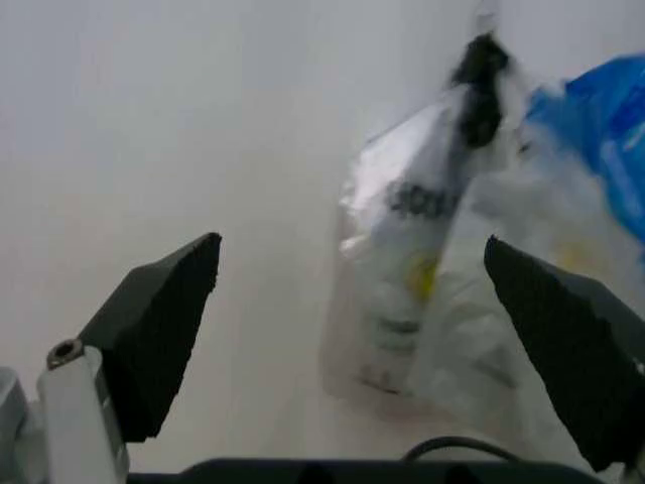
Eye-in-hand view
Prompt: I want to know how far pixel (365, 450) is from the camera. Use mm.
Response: about 553 millimetres

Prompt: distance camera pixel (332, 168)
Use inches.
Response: about 18.7 inches

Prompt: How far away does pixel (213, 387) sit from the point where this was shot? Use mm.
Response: about 529 millimetres

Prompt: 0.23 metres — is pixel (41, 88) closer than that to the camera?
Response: nope

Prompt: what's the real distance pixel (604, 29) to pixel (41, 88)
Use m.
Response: about 0.772 metres

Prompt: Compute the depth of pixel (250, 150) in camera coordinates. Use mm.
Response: about 463 millimetres

